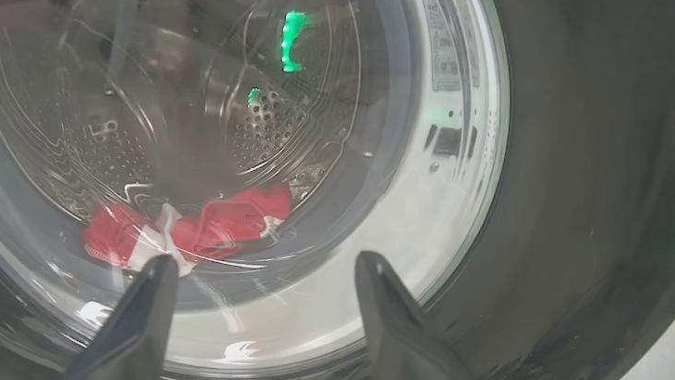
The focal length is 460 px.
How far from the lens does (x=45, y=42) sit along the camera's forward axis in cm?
28.5

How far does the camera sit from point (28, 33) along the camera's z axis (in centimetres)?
27.4

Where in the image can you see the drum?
(90, 138)

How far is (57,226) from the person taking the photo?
320 mm

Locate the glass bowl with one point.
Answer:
(228, 102)

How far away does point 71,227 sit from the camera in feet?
1.081
